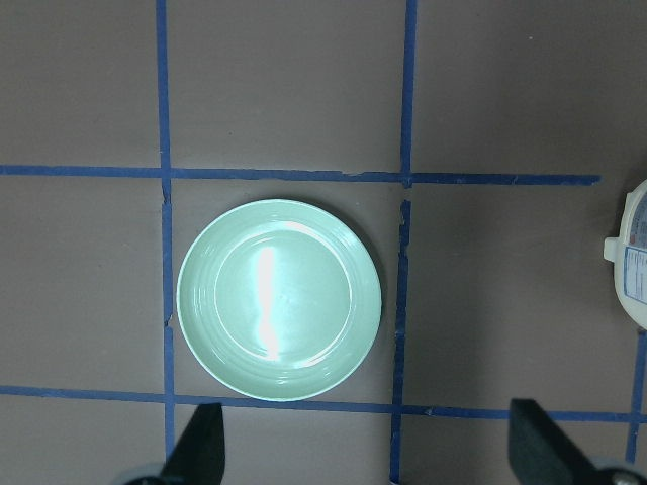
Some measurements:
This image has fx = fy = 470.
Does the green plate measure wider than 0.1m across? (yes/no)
Yes
